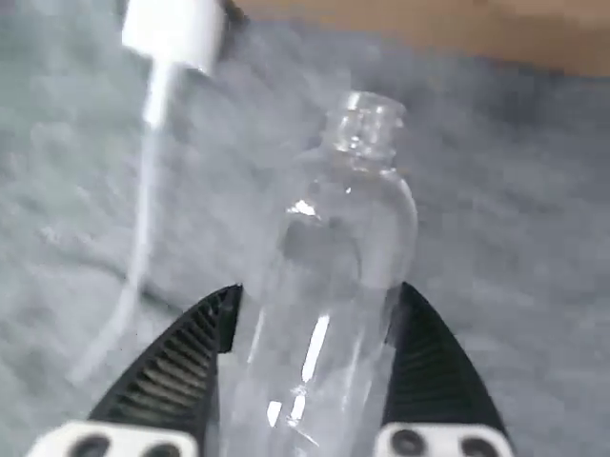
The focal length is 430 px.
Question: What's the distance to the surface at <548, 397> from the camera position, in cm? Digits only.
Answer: 14.8

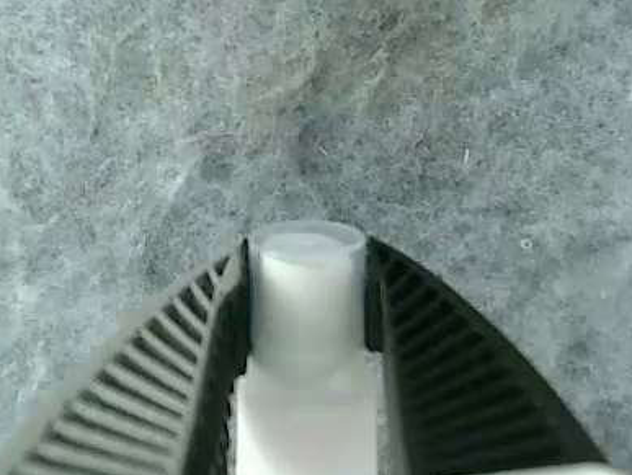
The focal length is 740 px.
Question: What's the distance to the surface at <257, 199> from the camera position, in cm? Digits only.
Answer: 17.3

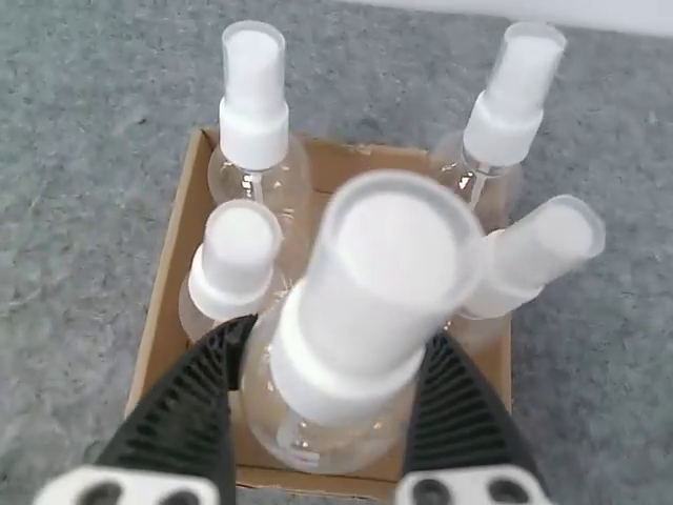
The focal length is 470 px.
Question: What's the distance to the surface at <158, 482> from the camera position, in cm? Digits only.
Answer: 7.4

